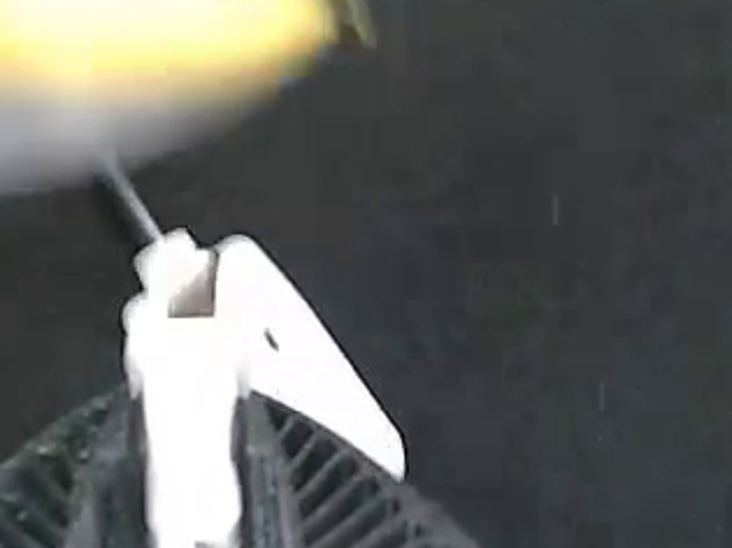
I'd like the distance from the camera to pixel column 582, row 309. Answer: 21.2cm
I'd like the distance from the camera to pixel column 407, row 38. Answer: 21.3cm
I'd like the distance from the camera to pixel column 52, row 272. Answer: 19.1cm
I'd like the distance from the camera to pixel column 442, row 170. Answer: 21.0cm
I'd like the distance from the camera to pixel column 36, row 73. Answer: 8.2cm
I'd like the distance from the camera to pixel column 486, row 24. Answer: 21.7cm
